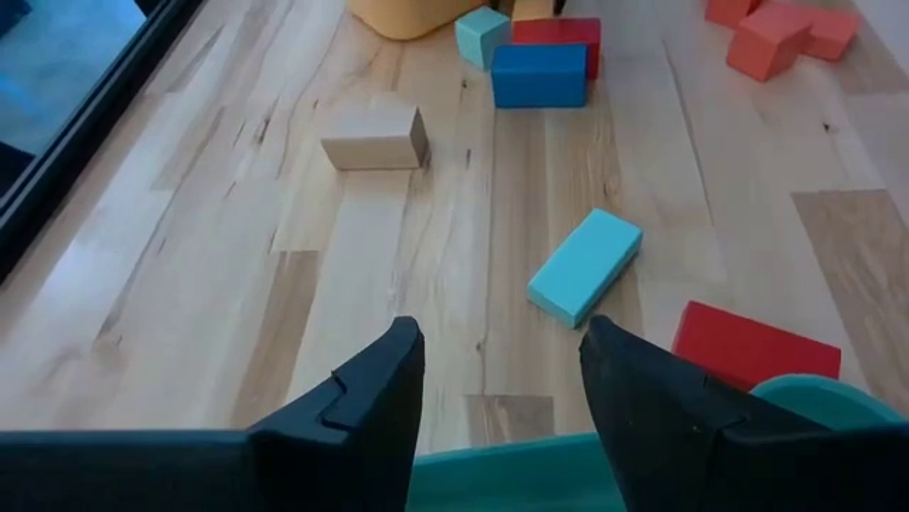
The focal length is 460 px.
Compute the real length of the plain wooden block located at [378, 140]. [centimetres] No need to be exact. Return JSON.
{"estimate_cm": 6}
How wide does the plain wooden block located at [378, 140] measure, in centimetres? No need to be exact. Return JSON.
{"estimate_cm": 4}
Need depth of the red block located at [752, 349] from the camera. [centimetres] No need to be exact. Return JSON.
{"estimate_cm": 19}
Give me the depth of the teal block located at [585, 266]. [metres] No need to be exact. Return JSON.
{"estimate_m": 0.23}
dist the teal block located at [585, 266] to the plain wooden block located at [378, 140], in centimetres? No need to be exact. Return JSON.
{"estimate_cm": 15}
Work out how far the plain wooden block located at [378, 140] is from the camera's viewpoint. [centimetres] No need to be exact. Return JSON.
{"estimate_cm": 28}
